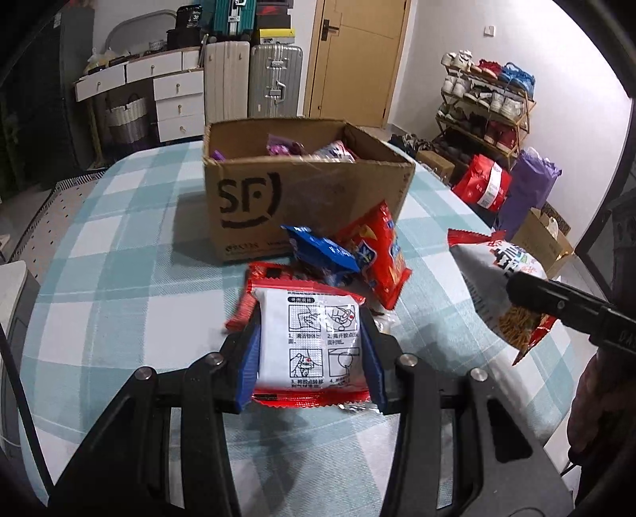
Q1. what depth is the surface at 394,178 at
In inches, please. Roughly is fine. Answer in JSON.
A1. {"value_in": 9}

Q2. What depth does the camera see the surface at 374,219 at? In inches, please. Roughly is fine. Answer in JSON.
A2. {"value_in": 8}

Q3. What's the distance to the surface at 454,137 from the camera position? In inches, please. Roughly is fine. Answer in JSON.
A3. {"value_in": 58}

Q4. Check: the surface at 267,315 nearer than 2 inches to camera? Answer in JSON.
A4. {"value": false}

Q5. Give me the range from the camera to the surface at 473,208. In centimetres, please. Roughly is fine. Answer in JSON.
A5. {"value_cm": 86}

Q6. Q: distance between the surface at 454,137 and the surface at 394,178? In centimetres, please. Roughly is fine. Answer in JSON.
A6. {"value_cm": 180}

